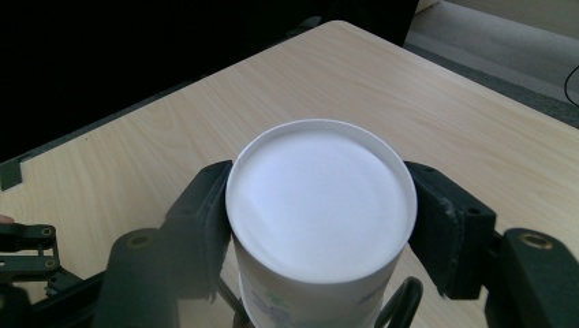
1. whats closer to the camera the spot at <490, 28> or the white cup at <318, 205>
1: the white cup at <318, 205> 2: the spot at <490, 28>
1
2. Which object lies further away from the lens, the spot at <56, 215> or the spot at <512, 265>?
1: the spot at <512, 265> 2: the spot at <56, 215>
2
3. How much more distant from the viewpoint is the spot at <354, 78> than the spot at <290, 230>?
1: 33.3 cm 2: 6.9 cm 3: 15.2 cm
1
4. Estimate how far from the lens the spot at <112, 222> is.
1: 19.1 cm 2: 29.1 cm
2
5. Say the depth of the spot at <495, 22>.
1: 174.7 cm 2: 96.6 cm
1
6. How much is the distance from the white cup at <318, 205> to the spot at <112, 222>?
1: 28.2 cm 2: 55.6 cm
1
